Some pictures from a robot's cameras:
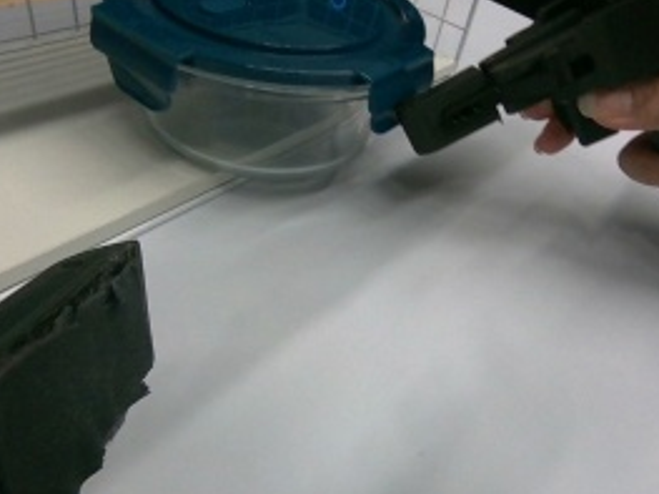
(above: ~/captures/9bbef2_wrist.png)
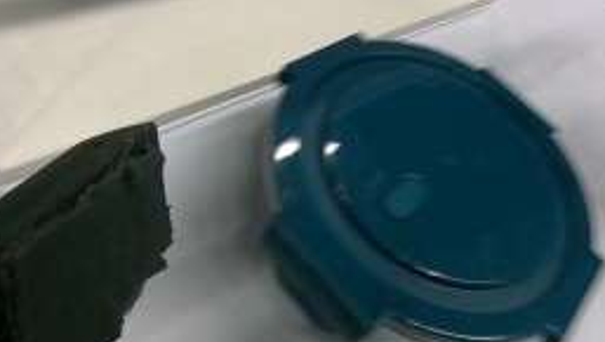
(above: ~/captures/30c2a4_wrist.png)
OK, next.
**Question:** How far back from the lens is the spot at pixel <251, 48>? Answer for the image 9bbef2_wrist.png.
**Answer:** Looks like 227 millimeters.

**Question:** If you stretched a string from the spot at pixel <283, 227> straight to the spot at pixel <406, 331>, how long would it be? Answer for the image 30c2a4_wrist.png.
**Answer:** ~51 millimeters

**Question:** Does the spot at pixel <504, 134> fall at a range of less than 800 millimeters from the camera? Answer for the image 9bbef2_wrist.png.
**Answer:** yes

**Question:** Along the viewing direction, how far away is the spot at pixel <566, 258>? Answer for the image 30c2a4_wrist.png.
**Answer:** Around 199 millimeters.

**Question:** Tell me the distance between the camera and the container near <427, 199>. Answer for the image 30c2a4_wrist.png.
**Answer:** 191 millimeters or so.

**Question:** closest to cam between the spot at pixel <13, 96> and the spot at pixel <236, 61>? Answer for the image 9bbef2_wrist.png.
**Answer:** The spot at pixel <236, 61>.

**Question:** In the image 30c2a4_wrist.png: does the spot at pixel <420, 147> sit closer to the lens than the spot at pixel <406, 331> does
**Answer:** no

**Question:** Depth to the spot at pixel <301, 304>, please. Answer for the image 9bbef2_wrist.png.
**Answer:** 232 millimeters, roughly.

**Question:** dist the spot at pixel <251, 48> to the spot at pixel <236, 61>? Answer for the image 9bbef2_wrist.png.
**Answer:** Approximately 14 millimeters.

